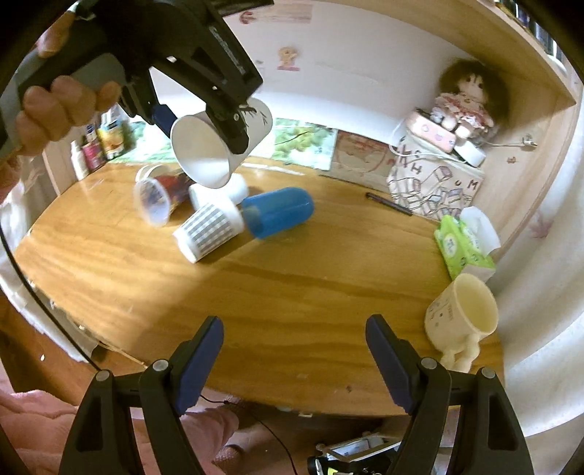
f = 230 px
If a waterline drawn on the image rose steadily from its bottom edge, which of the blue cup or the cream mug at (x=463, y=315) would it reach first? The cream mug.
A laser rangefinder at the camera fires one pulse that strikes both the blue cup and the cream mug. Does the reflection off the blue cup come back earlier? No.
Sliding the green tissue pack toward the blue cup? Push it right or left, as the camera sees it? Left.
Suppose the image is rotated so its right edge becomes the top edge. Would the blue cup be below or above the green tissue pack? Below.
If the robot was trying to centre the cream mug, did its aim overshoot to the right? No.
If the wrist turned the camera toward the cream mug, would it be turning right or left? Right.
